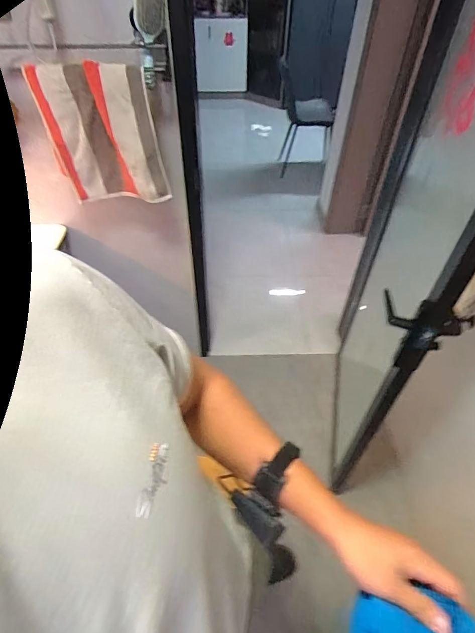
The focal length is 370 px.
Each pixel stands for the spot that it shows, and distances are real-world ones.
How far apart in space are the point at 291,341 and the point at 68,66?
1.497 m

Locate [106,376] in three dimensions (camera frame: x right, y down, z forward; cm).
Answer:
(-8.5, 3.9, 24.1)

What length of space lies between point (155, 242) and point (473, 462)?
126.5cm

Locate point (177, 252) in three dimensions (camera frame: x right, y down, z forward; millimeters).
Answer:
(-233, -249, 1441)

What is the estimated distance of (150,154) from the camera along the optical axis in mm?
1016

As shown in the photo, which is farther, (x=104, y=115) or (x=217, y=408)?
(x=104, y=115)

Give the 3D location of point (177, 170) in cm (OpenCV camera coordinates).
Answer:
(-19.6, -48.1, 122.4)

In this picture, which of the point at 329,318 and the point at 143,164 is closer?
the point at 143,164

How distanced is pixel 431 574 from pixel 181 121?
116.6cm

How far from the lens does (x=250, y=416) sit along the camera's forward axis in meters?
0.450

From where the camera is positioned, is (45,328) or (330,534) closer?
(45,328)

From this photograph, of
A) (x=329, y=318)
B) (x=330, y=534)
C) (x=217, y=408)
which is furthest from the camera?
(x=329, y=318)

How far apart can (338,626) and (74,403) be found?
1.381 m

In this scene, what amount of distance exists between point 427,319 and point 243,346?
1.332m

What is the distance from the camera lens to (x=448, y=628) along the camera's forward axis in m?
0.329

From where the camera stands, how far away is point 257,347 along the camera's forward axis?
203.1 cm

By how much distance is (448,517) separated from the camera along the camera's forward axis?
1083 millimetres

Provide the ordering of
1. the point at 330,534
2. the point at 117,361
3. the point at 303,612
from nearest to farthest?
the point at 117,361 → the point at 330,534 → the point at 303,612

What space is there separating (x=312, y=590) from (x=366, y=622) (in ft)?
3.632

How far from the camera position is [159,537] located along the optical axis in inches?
9.40

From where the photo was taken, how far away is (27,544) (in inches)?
7.23

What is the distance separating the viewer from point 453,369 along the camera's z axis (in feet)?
3.616

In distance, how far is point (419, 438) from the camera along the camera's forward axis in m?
1.205
